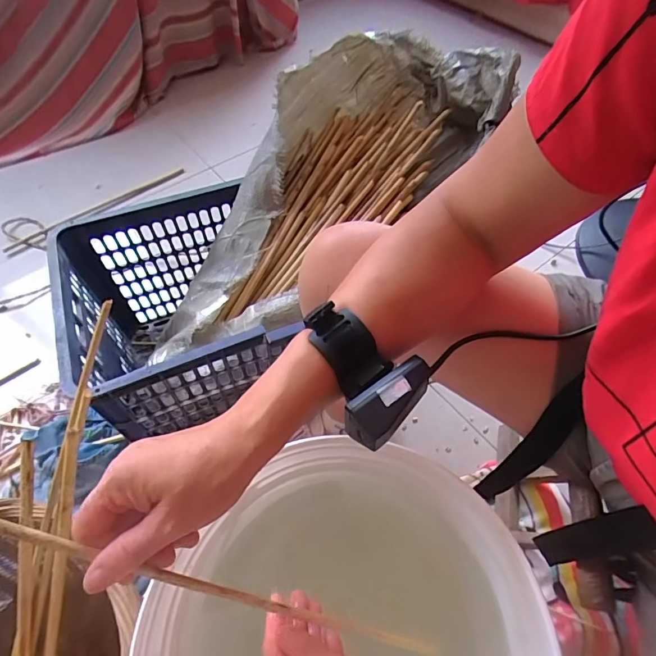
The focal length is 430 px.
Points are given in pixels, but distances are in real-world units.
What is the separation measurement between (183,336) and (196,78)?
1.199 metres

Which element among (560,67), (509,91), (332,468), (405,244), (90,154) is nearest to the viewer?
(560,67)

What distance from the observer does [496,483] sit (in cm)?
54.8

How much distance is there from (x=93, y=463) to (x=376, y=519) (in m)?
0.462

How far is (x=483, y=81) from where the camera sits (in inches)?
23.51

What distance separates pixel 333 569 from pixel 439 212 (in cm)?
48.6

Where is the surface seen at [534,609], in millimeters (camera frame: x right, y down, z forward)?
(150, 204, 312)

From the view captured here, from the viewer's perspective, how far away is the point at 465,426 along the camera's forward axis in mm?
781

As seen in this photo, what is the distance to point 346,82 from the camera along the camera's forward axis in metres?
0.706

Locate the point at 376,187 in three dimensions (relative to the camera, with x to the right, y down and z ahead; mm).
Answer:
(73, -215, 655)

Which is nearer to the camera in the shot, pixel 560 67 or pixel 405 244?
pixel 560 67

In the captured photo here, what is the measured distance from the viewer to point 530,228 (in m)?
0.289

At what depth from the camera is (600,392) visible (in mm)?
299

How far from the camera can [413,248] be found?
0.312 m

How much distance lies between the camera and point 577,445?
418 mm

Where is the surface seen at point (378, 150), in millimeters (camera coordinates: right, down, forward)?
(80, -278, 671)

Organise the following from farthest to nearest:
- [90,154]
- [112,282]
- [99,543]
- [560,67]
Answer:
[90,154], [112,282], [99,543], [560,67]

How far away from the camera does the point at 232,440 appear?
25.6 centimetres

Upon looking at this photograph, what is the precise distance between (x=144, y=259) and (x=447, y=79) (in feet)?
1.900

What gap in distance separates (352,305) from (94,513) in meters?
0.202

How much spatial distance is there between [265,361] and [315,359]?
346 millimetres

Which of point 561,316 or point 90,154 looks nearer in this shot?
point 561,316

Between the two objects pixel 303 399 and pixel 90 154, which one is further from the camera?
pixel 90 154
